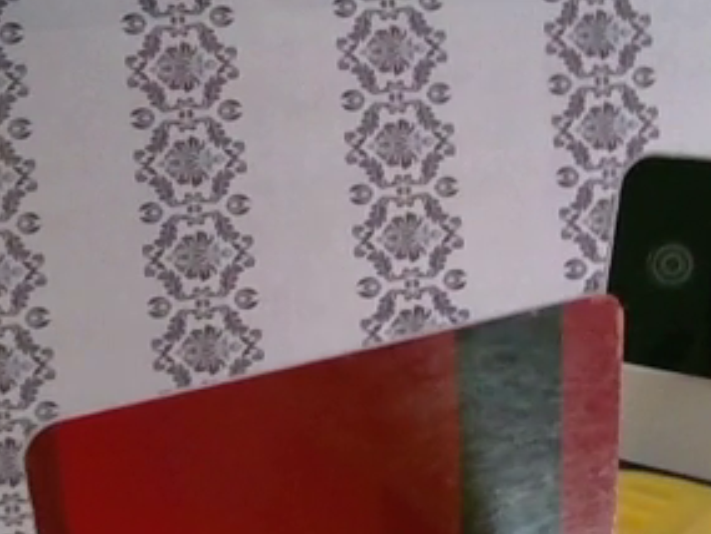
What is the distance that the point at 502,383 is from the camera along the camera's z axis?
92 millimetres

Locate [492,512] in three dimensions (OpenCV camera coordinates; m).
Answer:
(0.013, 0.023, 0.094)

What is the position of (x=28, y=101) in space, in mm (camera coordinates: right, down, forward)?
(-207, -105, 614)

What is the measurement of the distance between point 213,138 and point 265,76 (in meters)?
0.05

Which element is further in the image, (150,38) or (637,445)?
(150,38)

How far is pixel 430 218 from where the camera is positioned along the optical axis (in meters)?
0.64

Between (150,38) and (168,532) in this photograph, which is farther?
(150,38)

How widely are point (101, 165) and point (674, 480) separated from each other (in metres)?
0.51

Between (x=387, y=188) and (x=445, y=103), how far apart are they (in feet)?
0.22

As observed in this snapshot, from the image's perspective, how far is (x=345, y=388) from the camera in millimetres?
86

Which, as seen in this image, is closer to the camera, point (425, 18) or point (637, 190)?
point (637, 190)

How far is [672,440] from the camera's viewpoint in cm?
18.8

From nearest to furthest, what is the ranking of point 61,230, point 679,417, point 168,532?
1. point 168,532
2. point 679,417
3. point 61,230

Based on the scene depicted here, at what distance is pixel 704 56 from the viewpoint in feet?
2.18

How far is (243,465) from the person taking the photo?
84 millimetres

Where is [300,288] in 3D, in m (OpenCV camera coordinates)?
(-0.036, 0.014, 0.630)

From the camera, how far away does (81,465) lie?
80 mm

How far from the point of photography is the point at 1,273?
606 millimetres

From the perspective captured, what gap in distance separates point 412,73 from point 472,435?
57.0 cm

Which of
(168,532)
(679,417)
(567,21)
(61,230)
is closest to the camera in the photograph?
(168,532)

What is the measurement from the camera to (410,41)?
2.113ft

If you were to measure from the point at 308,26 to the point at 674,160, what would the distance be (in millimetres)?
474

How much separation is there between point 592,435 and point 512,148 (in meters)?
0.57
